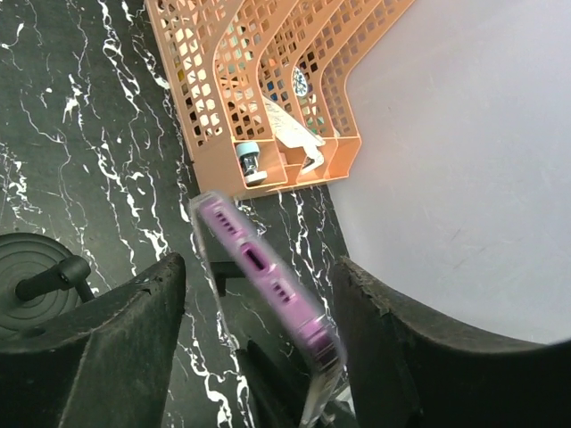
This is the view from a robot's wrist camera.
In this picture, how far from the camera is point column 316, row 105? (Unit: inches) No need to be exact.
Its depth is about 27in.
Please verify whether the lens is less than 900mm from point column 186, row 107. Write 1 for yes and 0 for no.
1
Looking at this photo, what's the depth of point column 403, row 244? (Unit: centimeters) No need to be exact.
Looks like 73cm.
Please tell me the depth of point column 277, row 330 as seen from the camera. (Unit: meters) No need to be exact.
It's roughly 0.12m from the lens.
